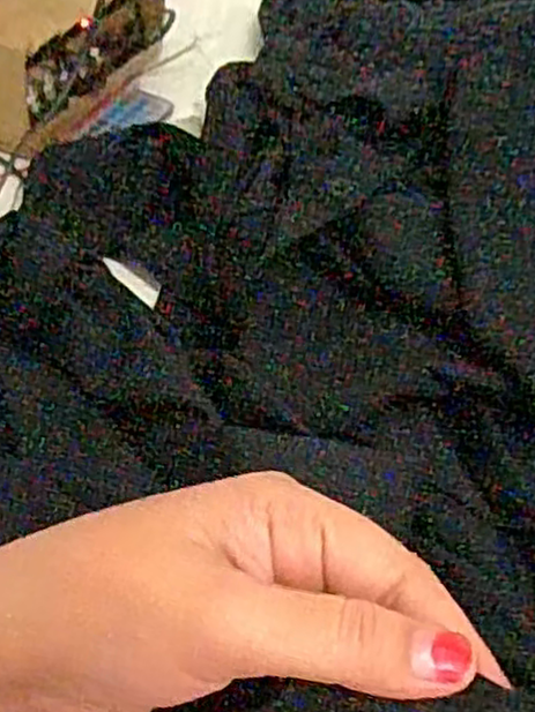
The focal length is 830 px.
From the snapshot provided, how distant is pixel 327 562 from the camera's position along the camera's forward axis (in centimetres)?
19.3

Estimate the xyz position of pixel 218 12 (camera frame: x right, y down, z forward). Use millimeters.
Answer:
(-43, -279, 746)

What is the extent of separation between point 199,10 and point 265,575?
2.119 feet

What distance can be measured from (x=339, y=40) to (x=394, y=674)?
0.447 metres

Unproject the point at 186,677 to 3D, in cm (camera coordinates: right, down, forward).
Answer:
(-1.7, 6.9, 16.9)

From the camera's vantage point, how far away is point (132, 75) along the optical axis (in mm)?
655

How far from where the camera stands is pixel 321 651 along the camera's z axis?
0.170 m

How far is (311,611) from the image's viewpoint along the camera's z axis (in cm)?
17.3

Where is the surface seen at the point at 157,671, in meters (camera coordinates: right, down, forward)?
(-0.024, 0.068, 0.169)

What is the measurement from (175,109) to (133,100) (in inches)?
1.21

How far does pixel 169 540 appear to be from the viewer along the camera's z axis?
0.183 m

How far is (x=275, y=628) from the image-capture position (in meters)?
0.170

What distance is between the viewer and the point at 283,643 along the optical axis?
6.67 inches

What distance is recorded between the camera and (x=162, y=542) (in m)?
0.182

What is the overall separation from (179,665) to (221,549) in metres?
0.029

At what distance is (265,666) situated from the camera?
0.555 ft
